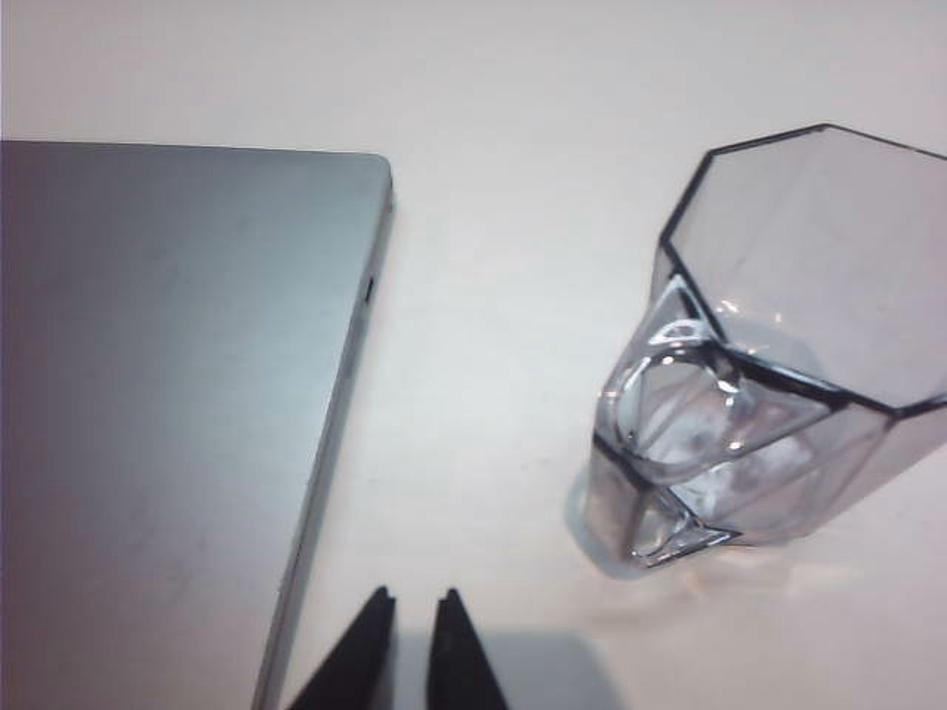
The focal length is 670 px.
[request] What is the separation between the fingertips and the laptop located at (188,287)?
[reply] 19.5 cm
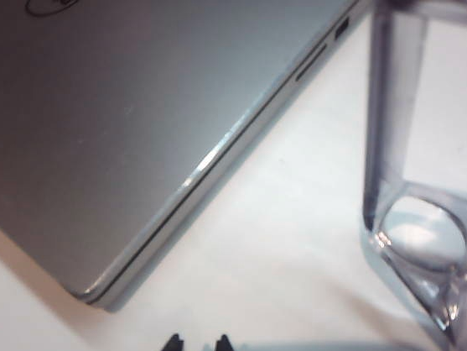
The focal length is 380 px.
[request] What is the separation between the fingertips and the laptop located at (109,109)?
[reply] 11.8 cm
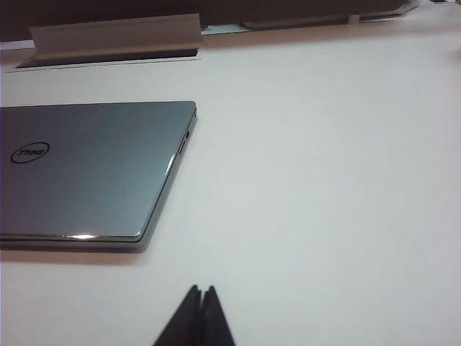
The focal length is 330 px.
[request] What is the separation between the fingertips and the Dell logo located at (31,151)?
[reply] 34.4 cm
